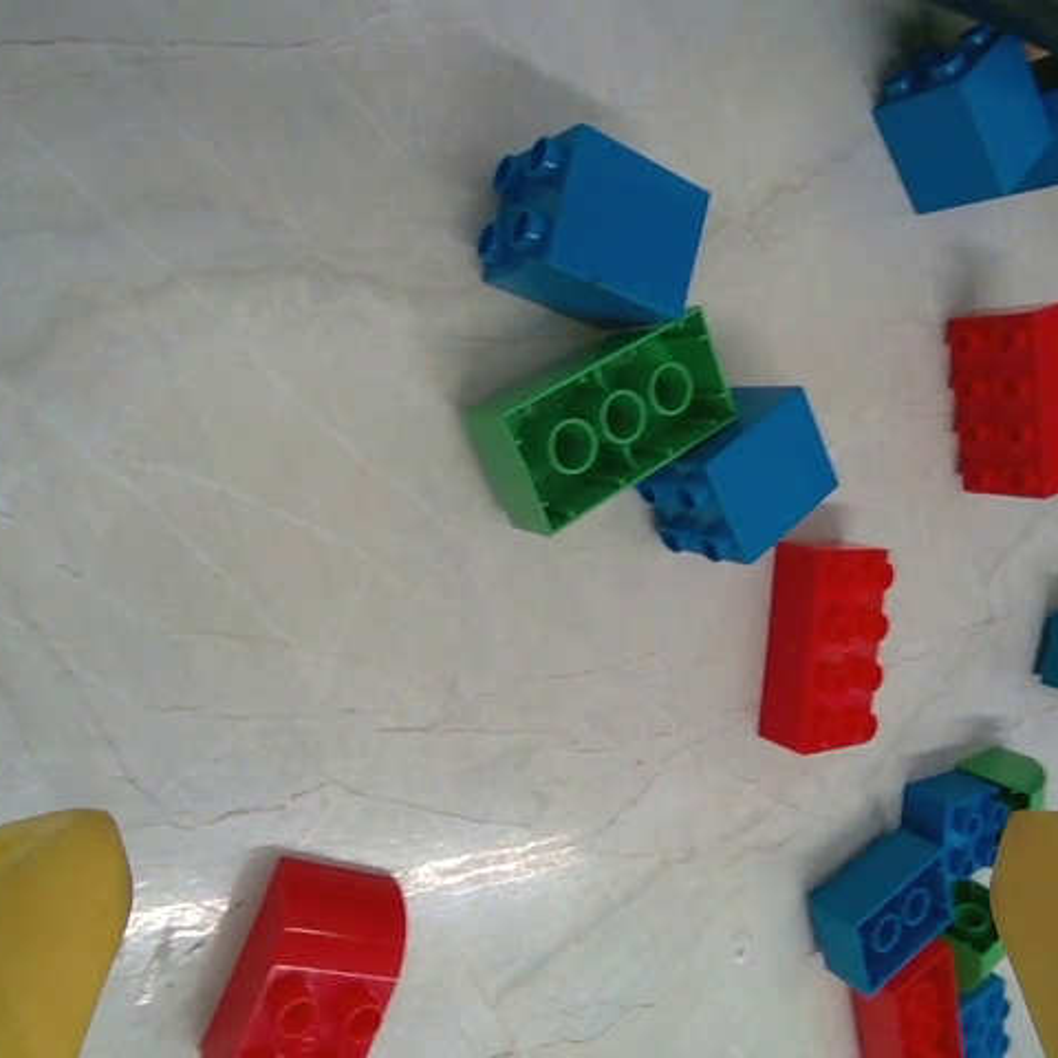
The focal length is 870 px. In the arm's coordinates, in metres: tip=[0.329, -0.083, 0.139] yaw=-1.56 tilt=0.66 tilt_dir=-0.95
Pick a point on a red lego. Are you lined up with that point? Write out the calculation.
Red lego: pixel (314, 979)
Spot straight below the gripper: (268, 648)
Offset right in the image ~ 0.003 m
Offset up in the image ~ -0.071 m
Image right, in the arm's axes = (cos(yaw), sin(yaw)) = (cos(-1.56), sin(-1.56)) = (0.011, -1.000)
Image up, in the arm's axes = (-sin(yaw), cos(yaw)) = (1.000, 0.011)
Move = offset right * image right + offset up * image up = 0.003 * (0.011, -1.000) + (-0.071) * (1.000, 0.011) = (-0.071, -0.004) m
Target = tip + move = (0.329, -0.083) + (-0.071, -0.004) = (0.258, -0.087) m
Length of the move = sqrt((-0.071)**2 + (-0.004)**2) = 0.071 m
Lined up (within 0.02 m)? 0.071 >= 0.02, so no
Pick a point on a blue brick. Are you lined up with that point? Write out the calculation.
Blue brick: pixel (594, 236)
Spot straight below the gripper: (268, 648)
Offset right in the image ~ 0.064 m
Offset up in the image ~ 0.090 m
Image right, in the arm's axes = (cos(yaw), sin(yaw)) = (cos(-1.56), sin(-1.56)) = (0.011, -1.000)
Image up, in the arm's axes = (-sin(yaw), cos(yaw)) = (1.000, 0.011)
Move = offset right * image right + offset up * image up = 0.064 * (0.011, -1.000) + 0.090 * (1.000, 0.011) = (0.091, -0.063) m
Target = tip + move = (0.329, -0.083) + (0.091, -0.063) = (0.420, -0.146) m
Length of the move = sqrt(0.091**2 + (-0.063)**2) = 0.111 m
Lined up (within 0.02 m)? 0.111 >= 0.02, so no
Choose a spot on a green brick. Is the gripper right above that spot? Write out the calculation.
Green brick: pixel (594, 424)
Spot straight below the gripper: (268, 648)
Offset right in the image ~ 0.073 m
Offset up in the image ~ 0.050 m
Image right, in the arm's axes = (cos(yaw), sin(yaw)) = (cos(-1.56), sin(-1.56)) = (0.011, -1.000)
Image up, in the arm's axes = (-sin(yaw), cos(yaw)) = (1.000, 0.011)
Move = offset right * image right + offset up * image up = 0.073 * (0.011, -1.000) + 0.050 * (1.000, 0.011) = (0.051, -0.072) m
Target = tip + move = (0.329, -0.083) + (0.051, -0.072) = (0.380, -0.155) m
Length of the move = sqrt(0.051**2 + (-0.072)**2) = 0.088 m
Lined up (within 0.02 m)? 0.088 >= 0.02, so no
